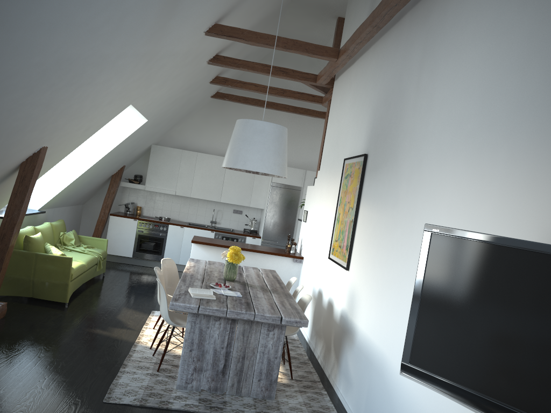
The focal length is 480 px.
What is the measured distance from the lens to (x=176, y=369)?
4430 millimetres

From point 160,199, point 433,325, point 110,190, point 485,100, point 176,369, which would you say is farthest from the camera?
point 160,199

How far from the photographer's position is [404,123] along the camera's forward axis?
12.8ft

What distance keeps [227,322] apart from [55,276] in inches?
113

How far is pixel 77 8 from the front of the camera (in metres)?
3.15

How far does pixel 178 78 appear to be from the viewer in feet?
21.5

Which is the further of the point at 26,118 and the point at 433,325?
the point at 26,118

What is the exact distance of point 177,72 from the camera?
624 cm

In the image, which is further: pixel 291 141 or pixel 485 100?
pixel 291 141

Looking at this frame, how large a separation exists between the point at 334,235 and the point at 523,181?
326 centimetres

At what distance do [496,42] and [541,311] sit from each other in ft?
5.62

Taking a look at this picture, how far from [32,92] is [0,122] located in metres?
0.37

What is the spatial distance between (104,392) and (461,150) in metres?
3.18

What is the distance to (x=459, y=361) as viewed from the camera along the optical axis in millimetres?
1786

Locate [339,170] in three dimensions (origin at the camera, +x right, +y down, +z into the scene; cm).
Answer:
(78, -44, 581)

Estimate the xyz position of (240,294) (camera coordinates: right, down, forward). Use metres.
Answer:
(-0.32, 0.82, 4.43)

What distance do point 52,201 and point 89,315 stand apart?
2.62 m

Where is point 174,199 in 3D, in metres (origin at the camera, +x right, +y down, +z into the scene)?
(-2.10, -0.15, 9.91)

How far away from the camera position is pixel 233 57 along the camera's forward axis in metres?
7.90

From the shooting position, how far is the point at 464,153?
2.85m

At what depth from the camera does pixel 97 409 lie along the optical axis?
11.4 ft

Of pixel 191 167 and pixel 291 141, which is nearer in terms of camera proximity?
pixel 191 167

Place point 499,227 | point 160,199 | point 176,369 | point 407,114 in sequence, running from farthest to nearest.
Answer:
point 160,199 → point 176,369 → point 407,114 → point 499,227
